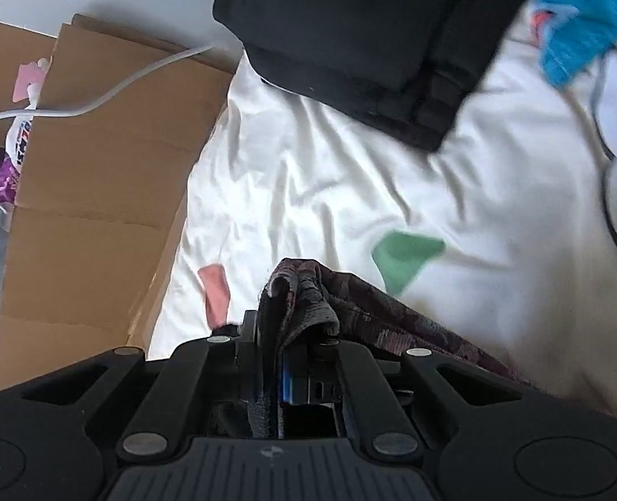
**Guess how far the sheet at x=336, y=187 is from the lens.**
approx. 314 mm

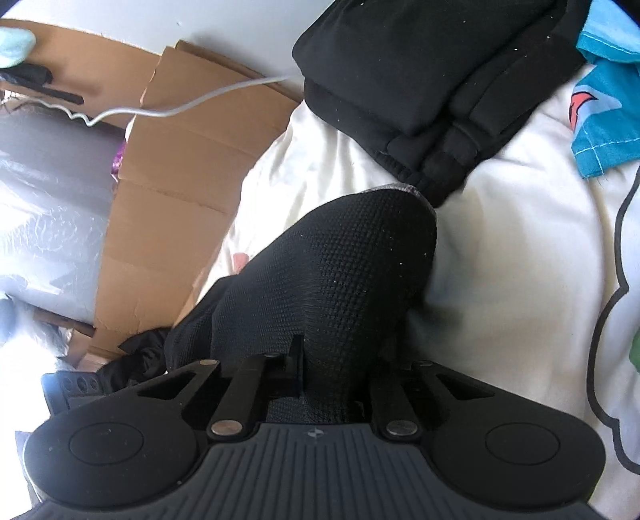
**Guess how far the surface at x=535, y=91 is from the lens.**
approx. 105 mm

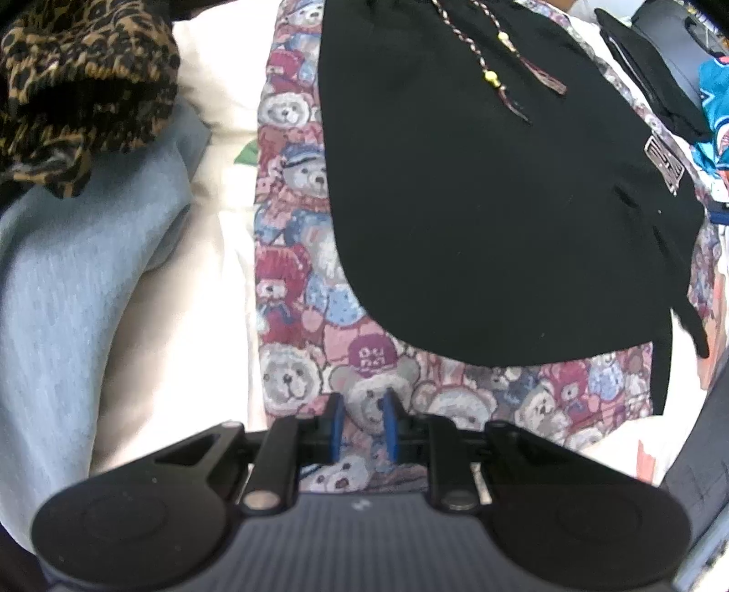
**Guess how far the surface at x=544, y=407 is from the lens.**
approx. 199 mm

